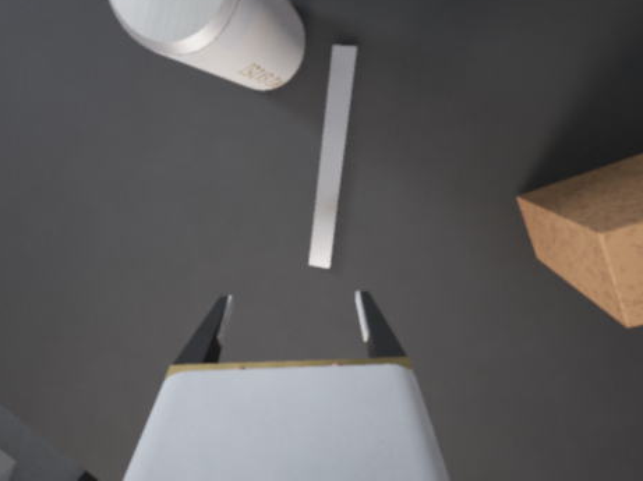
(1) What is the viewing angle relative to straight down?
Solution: 21 degrees
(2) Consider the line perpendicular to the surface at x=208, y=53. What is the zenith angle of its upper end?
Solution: 90 degrees
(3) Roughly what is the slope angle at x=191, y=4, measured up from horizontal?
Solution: 0 degrees
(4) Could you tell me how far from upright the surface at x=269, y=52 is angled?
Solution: 0 degrees
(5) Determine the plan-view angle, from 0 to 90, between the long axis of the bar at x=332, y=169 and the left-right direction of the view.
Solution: 84 degrees
